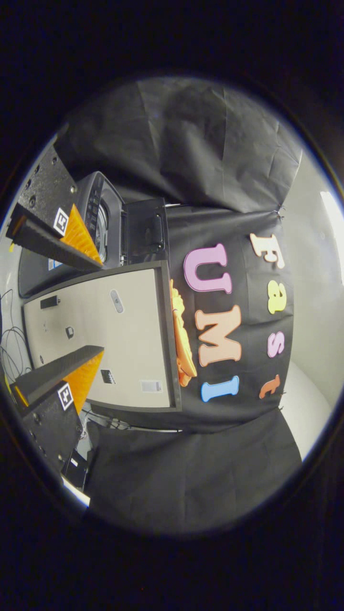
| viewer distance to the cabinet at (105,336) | 0.356m |
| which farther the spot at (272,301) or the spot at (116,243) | The spot at (272,301) |
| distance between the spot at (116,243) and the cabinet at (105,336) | 0.429m |
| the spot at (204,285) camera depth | 0.836m |
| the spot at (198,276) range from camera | 0.849m |
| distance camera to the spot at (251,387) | 0.810m |
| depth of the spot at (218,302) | 0.815m |
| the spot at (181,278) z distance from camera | 0.867m |
